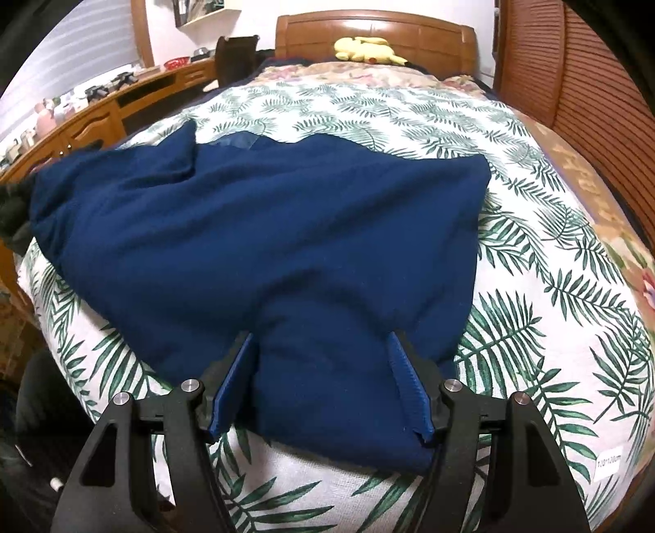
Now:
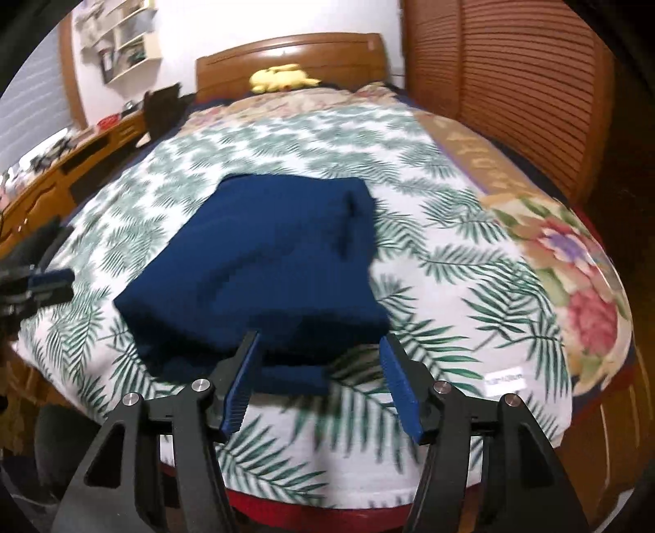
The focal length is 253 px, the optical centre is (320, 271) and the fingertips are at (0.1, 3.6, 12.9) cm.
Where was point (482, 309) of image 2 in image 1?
[605, 367]
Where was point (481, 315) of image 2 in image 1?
[605, 374]
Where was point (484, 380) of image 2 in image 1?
[596, 461]
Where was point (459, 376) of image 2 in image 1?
[577, 454]
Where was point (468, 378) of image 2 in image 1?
[584, 457]
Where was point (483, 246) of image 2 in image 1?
[604, 285]
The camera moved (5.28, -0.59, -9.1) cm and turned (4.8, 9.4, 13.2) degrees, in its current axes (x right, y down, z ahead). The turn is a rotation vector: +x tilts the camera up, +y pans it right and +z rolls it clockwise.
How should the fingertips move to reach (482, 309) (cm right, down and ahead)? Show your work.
Match in image 1: (605, 367)
Lens distortion: too large to triangulate
Estimated depth ≈ 19.8 cm
Right of the camera ≈ 15.1 cm
Down from the camera ≈ 3.6 cm
From the fingertips = (right, down, depth) - fingertips = (15.1, 3.6, 19.8) - (0.1, 3.6, 12.9) = (15.0, 0.0, 6.9) cm
Between the fingers? no
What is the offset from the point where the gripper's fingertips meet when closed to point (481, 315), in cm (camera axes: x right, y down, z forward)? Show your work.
Match in image 1: (605, 374)
Lens distortion: too large to triangulate
Estimated depth ≈ 19.4 cm
Right of the camera ≈ 14.7 cm
Down from the camera ≈ 4.0 cm
From the fingertips = (right, down, depth) - fingertips = (14.7, 4.0, 19.4) - (0.1, 3.6, 12.9) = (14.6, 0.4, 6.5) cm
Between the fingers? no
